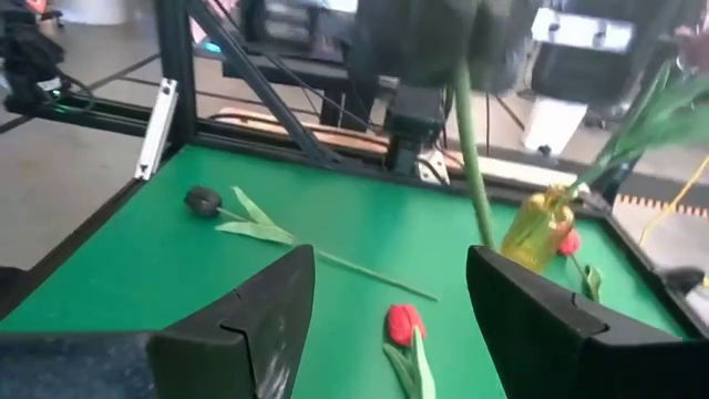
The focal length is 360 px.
Compared with the leaf at x=257, y=214, is the thin green stem at x=461, y=78 on the right or the left in the picture?
Right
Against the thin green stem at x=461, y=78, is the leaf at x=257, y=214 nearer to or farther from the camera? Reply closer or farther.
Farther
When the leaf at x=257, y=214 is moved to the thin green stem at x=461, y=78, is the motion up or down in the image?
Up
